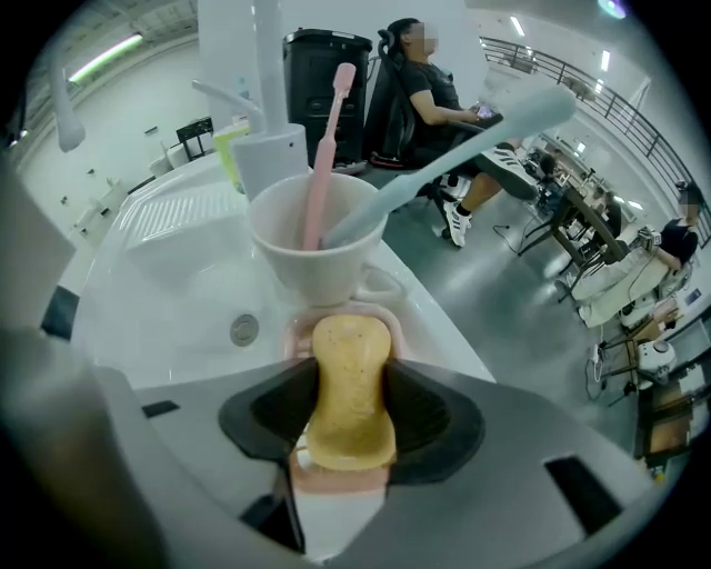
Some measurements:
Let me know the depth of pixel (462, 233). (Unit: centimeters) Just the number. 89.8
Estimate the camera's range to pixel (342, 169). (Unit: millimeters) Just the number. 1161
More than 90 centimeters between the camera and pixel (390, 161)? Yes
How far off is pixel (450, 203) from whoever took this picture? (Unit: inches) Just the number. 35.4
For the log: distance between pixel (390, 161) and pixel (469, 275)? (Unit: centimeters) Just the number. 129.7
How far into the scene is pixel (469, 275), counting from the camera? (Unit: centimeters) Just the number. 88.6
